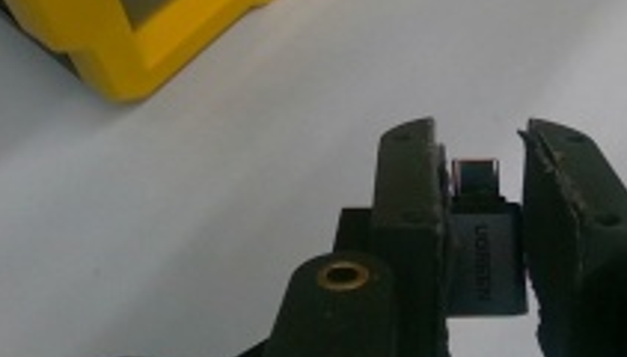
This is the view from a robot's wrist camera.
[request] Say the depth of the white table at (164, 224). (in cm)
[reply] Approx. 25.2 centimeters.
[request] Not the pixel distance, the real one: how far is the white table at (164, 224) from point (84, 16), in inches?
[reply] Approx. 3.2 inches.
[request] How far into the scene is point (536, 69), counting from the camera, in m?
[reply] Approx. 0.280 meters.
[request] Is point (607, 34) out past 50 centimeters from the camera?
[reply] No.
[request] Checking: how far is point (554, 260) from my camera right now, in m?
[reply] Approx. 0.081 meters.
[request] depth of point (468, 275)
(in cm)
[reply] Approx. 9.0 centimeters.
